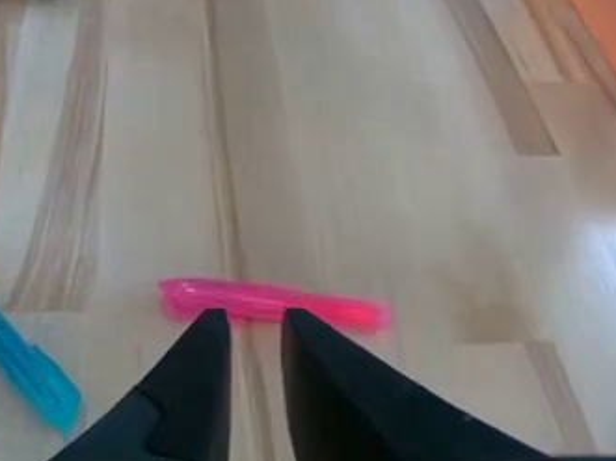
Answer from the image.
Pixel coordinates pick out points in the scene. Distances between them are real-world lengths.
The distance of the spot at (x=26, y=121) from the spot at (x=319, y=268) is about 0.145 metres.
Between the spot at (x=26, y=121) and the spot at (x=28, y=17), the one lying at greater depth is the spot at (x=28, y=17).
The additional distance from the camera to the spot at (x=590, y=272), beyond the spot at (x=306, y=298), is 0.046 metres.
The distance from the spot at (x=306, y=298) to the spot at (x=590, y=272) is 0.127 metres.
